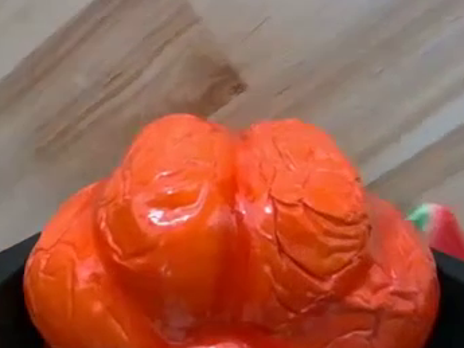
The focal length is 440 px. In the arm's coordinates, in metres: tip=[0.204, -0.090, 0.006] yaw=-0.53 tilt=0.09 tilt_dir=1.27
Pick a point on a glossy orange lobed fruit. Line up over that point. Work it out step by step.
Glossy orange lobed fruit: at (225, 253)
Where the gripper would land: (228, 251)
Gap right in the picture ≈ -0.004 m
Gap up in the picture ≈ 0.020 m
Picture right, in the arm's axes = (cos(yaw), sin(yaw)) = (cos(-0.53), sin(-0.53)) = (0.863, -0.506)
Picture up, in the arm's axes = (-sin(yaw), cos(yaw)) = (0.506, 0.863)
Move = gap right · picture right + gap up · picture up = -0.004 · (0.863, -0.506) + 0.020 · (0.506, 0.863) = (0.007, 0.019) m
Target = tip + move = (0.204, -0.090) + (0.007, 0.019) = (0.211, -0.071) m
Distance to move = √(0.007² + 0.019²) = 0.02025 m
Lined up to begin with (within 0.02 m)? 0.02025 ≥ 0.02, so no
